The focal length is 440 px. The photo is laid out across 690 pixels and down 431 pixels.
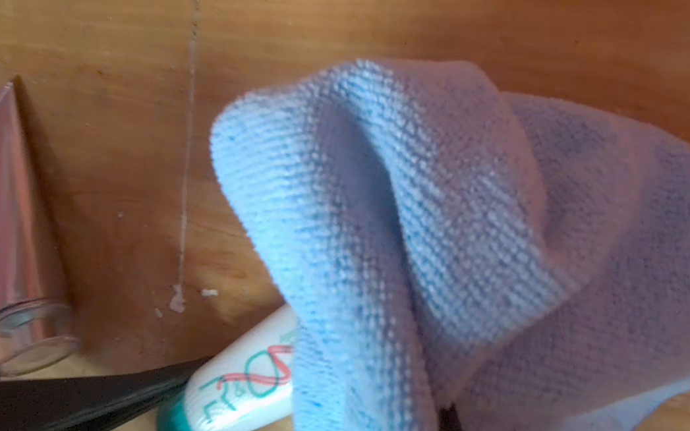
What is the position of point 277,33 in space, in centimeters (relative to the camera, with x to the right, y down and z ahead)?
(-3.0, -8.0, 21.2)

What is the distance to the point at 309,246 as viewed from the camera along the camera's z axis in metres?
0.079

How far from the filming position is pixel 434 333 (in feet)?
0.246

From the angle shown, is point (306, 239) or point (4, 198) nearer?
point (306, 239)

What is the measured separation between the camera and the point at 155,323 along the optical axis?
0.254 m

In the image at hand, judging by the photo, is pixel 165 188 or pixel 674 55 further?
pixel 165 188

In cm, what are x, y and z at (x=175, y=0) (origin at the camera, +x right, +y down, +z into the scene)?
(-8.6, -10.6, 24.4)

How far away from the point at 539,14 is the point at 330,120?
0.378 ft

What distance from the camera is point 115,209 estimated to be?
269 mm

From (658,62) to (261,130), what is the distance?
13.4 centimetres

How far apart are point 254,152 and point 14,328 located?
0.236 m

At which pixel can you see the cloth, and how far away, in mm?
(457, 235), 73 mm

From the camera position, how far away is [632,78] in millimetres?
135

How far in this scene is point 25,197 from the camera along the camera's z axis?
285mm

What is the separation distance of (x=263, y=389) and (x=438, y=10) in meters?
0.153

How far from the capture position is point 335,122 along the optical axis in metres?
0.081

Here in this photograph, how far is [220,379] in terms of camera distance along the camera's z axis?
7.48 inches

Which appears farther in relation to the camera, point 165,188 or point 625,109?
point 165,188
